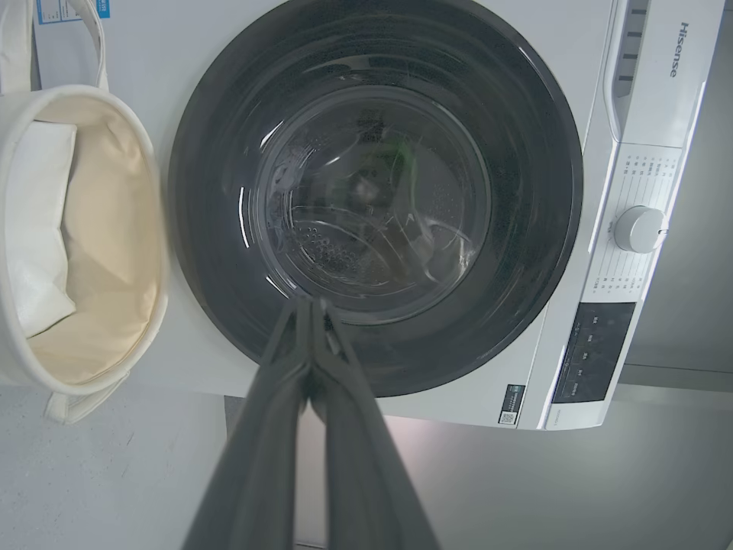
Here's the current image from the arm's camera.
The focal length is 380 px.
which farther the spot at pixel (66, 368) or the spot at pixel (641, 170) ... spot at pixel (641, 170)
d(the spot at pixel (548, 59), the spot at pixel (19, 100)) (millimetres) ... 505
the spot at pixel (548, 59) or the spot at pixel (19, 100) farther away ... spot at pixel (548, 59)
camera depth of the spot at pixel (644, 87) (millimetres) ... 440
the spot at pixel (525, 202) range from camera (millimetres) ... 450
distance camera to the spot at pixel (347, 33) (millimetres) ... 397
